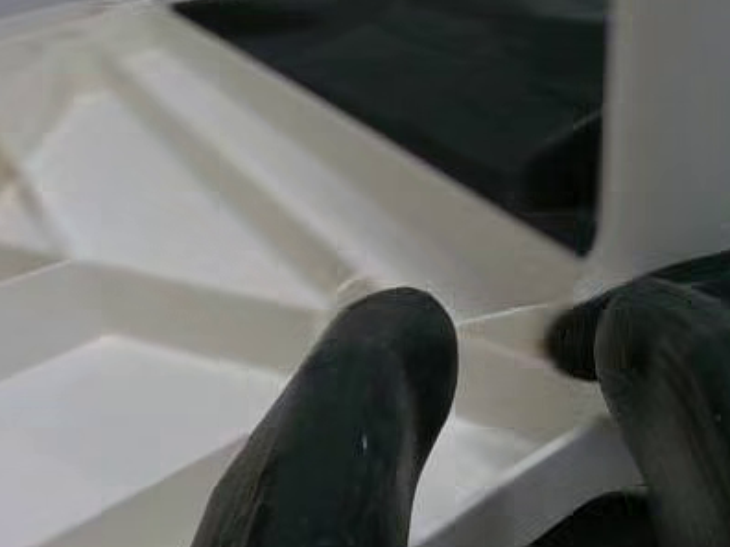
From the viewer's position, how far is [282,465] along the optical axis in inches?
2.49

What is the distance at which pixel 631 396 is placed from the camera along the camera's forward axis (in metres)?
0.08

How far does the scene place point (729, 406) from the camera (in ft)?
0.21

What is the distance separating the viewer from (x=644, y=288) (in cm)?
8.2

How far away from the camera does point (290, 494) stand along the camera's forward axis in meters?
0.06

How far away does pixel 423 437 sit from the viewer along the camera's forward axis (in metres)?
0.08

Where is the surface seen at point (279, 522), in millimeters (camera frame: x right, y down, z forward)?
(-7, 20, 60)

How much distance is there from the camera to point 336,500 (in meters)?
0.06

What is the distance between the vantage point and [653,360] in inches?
2.92

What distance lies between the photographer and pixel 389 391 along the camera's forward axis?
74mm
